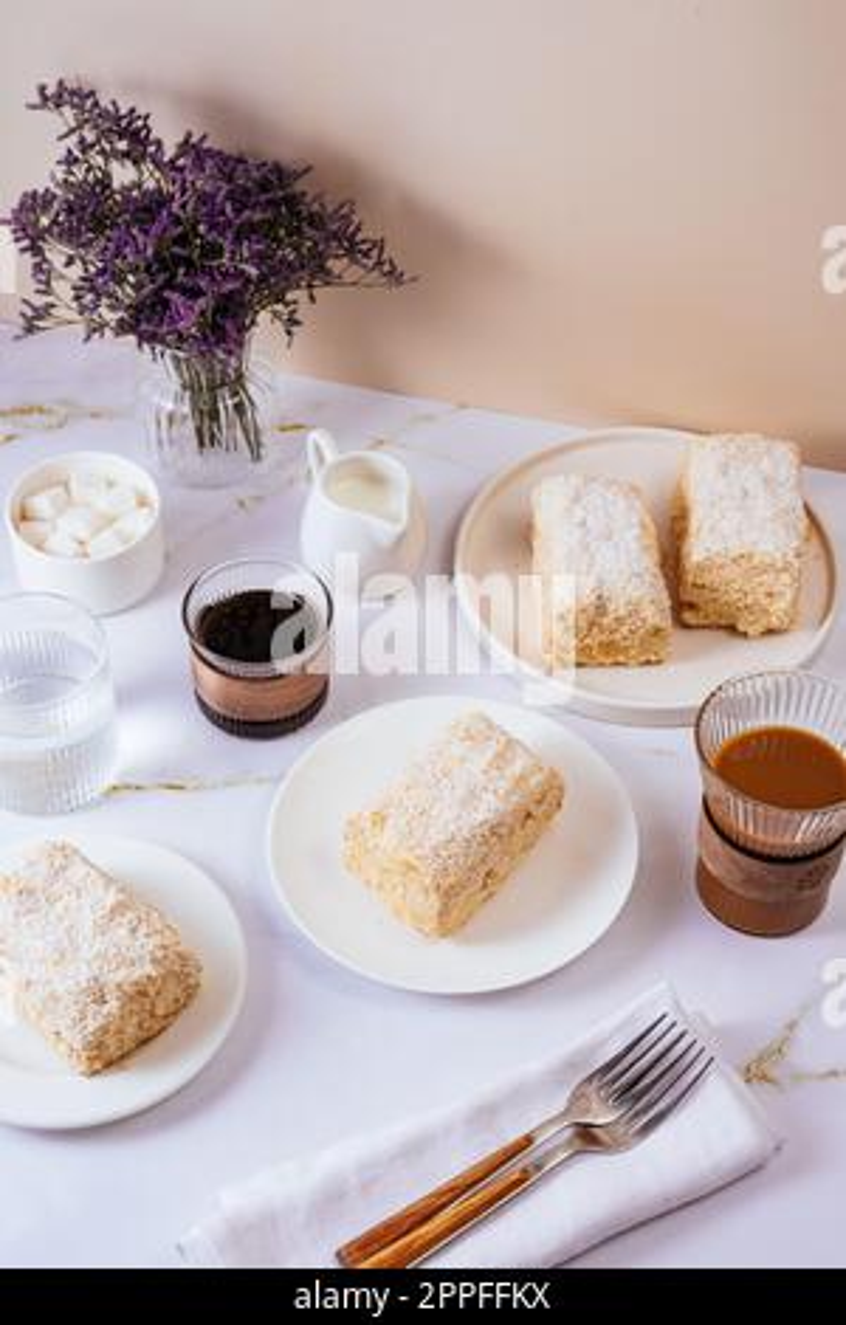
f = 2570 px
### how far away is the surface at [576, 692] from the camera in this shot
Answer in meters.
1.338 meters or so.

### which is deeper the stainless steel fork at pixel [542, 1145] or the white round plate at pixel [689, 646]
The white round plate is the more distant one.

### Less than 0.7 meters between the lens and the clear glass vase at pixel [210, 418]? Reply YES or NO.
NO

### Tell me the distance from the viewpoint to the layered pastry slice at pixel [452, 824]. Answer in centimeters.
Approximately 122.9 centimeters.

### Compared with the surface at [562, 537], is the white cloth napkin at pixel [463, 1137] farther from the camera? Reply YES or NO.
NO

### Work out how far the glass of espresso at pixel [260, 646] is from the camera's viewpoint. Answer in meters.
It's roughly 1.310 meters from the lens.

